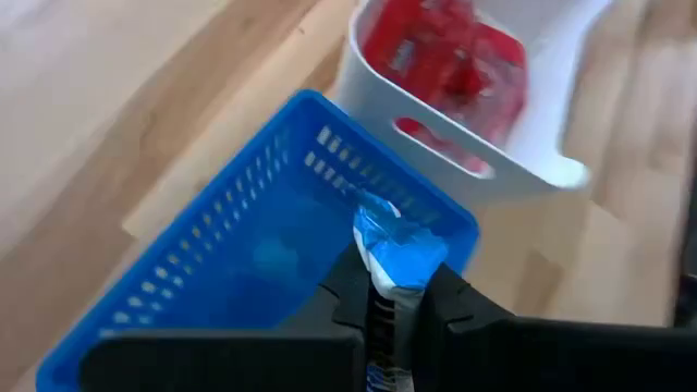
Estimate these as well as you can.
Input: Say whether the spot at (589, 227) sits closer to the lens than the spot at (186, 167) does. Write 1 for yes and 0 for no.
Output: 0
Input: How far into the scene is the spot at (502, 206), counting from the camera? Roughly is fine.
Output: The depth is 10 inches.
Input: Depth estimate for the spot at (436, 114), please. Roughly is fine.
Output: Approximately 6 inches.
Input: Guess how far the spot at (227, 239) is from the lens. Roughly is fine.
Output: It's roughly 7 inches from the lens.
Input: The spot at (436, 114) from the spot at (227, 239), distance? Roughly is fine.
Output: Best guess: 5 inches.
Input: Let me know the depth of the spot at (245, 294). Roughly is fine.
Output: It's roughly 7 inches from the lens.
